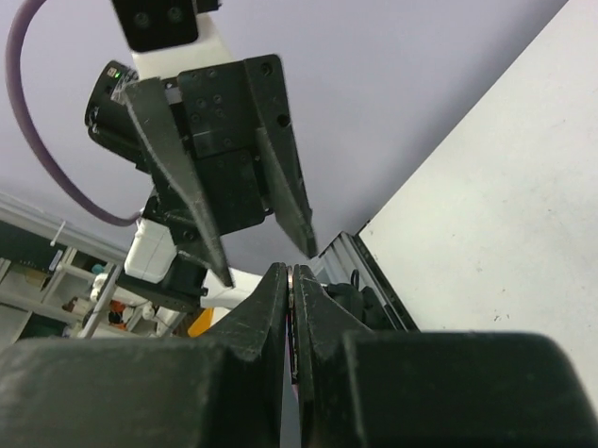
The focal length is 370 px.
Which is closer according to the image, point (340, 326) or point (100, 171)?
point (340, 326)

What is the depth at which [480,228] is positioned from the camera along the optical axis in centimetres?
61.4

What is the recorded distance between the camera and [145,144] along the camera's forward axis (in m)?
0.195

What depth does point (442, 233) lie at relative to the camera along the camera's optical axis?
0.672 m

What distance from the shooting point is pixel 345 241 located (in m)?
0.874

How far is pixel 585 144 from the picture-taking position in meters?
0.537

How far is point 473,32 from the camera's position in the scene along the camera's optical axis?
0.717m

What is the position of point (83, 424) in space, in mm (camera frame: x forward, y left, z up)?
(28, 17, -16)

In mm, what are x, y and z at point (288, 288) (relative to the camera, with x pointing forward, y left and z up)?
(129, 4, -22)

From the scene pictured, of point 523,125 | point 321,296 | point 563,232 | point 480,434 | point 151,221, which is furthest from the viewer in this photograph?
point 523,125

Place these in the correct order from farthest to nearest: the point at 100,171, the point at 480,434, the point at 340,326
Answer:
1. the point at 100,171
2. the point at 340,326
3. the point at 480,434

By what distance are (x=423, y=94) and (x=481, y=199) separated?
264mm

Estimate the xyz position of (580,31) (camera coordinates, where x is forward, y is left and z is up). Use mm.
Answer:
(630, -482, 329)

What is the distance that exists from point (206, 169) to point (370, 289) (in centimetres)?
56.9

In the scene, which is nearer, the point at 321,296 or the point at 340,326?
the point at 340,326

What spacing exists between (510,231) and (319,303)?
0.570m

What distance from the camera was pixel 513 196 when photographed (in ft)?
1.939

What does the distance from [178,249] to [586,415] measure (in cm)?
21.0

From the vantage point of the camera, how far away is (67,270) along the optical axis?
2.404 metres

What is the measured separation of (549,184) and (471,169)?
151 millimetres

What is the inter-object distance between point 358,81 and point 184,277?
1.602ft

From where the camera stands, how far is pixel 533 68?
675mm

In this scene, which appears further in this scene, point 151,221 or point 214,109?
point 151,221
